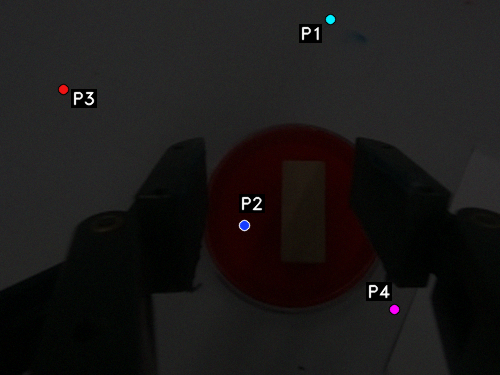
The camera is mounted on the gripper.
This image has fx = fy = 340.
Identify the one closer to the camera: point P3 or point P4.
Point P4.

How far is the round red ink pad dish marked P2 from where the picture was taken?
0.142 metres.

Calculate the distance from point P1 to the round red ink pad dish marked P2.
0.118 metres.

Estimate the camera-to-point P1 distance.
0.175 metres.

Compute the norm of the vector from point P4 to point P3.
0.195 metres.

